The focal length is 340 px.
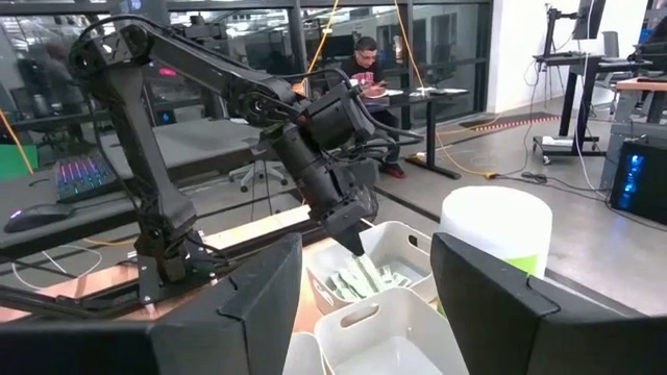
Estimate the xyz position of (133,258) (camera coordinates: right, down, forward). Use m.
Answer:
(-0.433, 0.151, 0.702)

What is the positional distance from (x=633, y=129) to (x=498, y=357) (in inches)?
120.15

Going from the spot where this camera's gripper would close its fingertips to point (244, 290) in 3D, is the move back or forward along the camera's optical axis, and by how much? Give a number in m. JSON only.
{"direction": "back", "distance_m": 0.042}

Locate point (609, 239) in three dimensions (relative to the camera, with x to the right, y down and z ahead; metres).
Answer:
(1.659, 0.320, 2.055)

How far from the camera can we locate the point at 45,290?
25.19 inches

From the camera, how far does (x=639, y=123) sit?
2.297 metres

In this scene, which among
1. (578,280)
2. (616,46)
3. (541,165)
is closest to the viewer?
(578,280)

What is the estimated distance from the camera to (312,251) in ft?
2.240

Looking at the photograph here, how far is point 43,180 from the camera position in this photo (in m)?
1.064

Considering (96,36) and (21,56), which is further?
(21,56)

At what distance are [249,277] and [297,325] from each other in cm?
47.3

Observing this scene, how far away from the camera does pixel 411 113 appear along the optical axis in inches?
165.84

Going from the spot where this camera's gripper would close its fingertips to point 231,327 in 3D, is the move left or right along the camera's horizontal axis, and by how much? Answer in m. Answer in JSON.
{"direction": "left", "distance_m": 0.028}

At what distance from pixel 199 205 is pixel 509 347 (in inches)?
128.27

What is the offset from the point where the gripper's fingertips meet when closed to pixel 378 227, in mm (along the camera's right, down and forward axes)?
(58, 53, 488)

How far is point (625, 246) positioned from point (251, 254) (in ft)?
7.499

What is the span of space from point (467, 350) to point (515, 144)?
4247 millimetres

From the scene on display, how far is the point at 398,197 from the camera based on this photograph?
9.380ft

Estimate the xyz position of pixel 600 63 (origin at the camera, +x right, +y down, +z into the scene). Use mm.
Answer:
(2195, -1045, 2806)

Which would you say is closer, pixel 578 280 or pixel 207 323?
pixel 207 323

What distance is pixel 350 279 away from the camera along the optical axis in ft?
1.792

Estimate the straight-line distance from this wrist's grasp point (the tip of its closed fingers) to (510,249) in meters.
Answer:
0.253

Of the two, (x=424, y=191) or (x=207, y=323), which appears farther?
(x=424, y=191)

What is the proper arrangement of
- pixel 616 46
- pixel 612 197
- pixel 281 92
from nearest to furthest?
1. pixel 281 92
2. pixel 612 197
3. pixel 616 46

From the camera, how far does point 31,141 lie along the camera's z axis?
2.920m

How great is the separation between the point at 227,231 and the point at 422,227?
5.879ft

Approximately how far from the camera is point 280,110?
413 mm
